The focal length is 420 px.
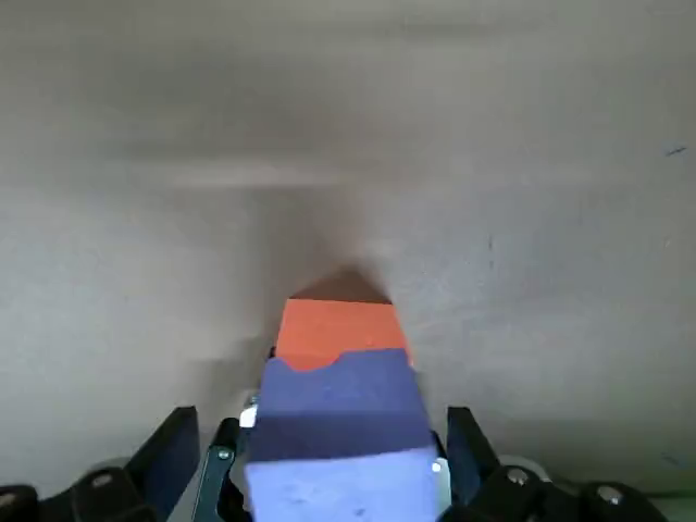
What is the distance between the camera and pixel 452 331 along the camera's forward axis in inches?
9.52

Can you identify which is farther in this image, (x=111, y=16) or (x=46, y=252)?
(x=46, y=252)

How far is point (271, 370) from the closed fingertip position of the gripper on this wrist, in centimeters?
2.5

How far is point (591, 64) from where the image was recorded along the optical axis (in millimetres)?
202

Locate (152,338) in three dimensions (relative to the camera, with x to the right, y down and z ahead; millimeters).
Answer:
(-110, 43, 235)

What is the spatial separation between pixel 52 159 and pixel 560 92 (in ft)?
0.825

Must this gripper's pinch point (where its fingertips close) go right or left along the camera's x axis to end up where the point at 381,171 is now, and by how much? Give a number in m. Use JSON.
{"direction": "right", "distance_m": 0.025}

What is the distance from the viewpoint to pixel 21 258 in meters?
0.219

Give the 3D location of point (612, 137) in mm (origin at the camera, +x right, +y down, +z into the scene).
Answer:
(134, -64, 213)

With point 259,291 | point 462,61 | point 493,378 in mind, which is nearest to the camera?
point 462,61

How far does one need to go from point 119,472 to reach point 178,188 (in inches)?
5.65

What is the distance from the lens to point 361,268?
8.99 inches

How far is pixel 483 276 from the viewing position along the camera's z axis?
0.233m

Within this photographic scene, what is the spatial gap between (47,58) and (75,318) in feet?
0.429

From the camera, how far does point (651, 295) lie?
0.241m

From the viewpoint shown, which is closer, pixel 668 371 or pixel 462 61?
pixel 462 61

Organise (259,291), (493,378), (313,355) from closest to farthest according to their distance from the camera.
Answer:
(313,355) → (259,291) → (493,378)

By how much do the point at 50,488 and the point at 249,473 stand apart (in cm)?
22.9

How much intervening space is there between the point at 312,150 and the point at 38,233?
148 millimetres

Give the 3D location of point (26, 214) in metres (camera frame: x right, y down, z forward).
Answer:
(-0.164, -0.024, 0.212)

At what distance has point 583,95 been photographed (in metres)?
0.206

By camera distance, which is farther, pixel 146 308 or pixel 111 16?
pixel 146 308

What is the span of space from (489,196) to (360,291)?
0.280 feet

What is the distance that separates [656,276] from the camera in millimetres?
237

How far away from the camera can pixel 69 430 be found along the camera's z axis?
0.822ft

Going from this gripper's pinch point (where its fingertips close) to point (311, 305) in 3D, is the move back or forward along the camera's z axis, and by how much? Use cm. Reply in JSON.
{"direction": "forward", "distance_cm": 6.7}

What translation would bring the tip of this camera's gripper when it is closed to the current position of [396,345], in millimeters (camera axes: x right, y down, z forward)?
(29, -19, 26)
